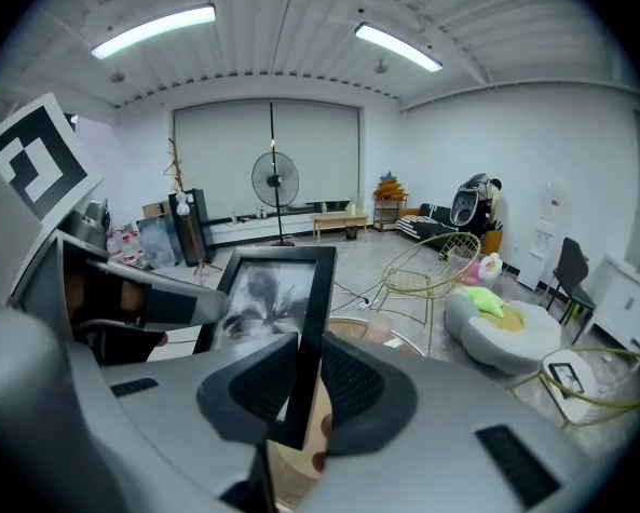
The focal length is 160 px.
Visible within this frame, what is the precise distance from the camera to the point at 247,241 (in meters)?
2.684

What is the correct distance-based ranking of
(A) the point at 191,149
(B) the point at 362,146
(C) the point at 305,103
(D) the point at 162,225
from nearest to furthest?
1. (D) the point at 162,225
2. (A) the point at 191,149
3. (C) the point at 305,103
4. (B) the point at 362,146

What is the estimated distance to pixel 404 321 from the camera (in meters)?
1.095

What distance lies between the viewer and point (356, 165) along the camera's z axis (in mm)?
2986

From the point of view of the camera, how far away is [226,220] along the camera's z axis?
256.2 centimetres

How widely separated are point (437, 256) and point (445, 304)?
3.766ft

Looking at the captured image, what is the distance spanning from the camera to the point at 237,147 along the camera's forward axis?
7.207ft

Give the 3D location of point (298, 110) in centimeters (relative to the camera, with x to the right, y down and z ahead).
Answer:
(-34.9, -253.9, 226.5)

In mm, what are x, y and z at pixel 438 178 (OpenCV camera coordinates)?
(2141, -1383, 2423)

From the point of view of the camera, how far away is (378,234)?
300.7 cm

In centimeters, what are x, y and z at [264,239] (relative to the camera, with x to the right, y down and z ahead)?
(-97.1, -30.5, 277.9)

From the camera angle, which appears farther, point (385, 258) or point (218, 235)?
point (218, 235)

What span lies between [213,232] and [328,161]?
241.9cm

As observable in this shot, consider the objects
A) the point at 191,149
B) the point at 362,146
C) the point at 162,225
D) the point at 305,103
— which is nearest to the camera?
the point at 162,225

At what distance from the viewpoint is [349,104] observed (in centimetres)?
237.9

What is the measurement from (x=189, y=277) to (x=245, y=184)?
5.643 feet

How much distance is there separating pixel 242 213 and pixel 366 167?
2.450 metres

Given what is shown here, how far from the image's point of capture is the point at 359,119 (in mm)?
2590

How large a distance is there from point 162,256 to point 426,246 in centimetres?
411.6

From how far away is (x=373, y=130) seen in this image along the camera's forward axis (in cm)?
260.6

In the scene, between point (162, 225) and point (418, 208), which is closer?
point (162, 225)

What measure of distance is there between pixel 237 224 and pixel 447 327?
295.8cm

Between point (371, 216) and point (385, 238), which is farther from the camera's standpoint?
point (371, 216)
